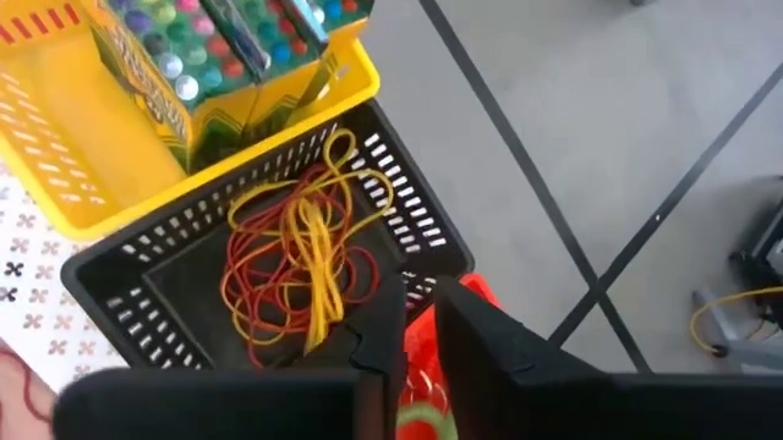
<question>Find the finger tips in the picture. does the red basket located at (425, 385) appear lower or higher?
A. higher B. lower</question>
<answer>B</answer>
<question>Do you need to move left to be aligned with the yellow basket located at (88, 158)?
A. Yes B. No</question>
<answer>A</answer>
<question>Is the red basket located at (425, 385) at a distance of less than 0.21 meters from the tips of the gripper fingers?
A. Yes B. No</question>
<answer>A</answer>
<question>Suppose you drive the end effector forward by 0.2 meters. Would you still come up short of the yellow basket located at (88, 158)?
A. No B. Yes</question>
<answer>A</answer>
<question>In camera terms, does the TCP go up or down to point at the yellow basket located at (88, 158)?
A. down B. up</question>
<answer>B</answer>
